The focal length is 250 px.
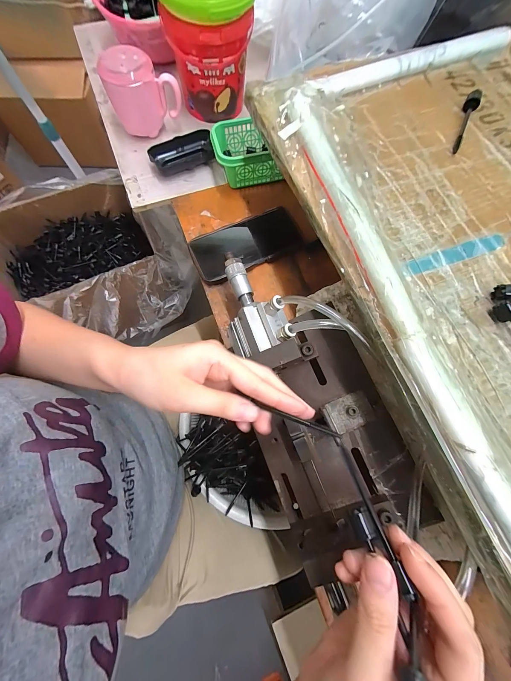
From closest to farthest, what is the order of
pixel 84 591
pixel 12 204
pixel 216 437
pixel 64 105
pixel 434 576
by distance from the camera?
pixel 434 576 → pixel 84 591 → pixel 216 437 → pixel 12 204 → pixel 64 105

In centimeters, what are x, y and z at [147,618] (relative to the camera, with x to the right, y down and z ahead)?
(-14.7, 38.0, 34.5)

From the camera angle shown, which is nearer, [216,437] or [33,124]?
[216,437]

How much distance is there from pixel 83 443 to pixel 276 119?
371 millimetres

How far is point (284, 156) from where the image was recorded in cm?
27.6

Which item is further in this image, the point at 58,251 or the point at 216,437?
the point at 58,251

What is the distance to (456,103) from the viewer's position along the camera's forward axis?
29.8cm

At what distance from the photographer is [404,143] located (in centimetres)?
28.1

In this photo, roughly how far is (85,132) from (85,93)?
169 mm

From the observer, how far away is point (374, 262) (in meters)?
0.218

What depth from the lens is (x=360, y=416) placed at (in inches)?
10.75

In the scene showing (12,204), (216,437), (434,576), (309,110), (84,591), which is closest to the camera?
(434,576)

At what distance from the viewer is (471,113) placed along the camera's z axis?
290 millimetres

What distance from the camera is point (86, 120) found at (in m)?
1.123

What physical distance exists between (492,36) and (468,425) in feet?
1.607

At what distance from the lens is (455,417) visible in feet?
0.608

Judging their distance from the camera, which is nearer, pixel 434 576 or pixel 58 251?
pixel 434 576

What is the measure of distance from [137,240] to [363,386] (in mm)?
870

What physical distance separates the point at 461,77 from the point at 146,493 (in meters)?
0.629

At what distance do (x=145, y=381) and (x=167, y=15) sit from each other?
49.0cm

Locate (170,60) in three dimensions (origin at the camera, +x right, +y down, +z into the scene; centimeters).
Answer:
(-16.5, -54.2, 49.0)

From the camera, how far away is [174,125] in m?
0.445

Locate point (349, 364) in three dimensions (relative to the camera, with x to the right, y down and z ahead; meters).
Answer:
(0.107, 0.027, 0.288)
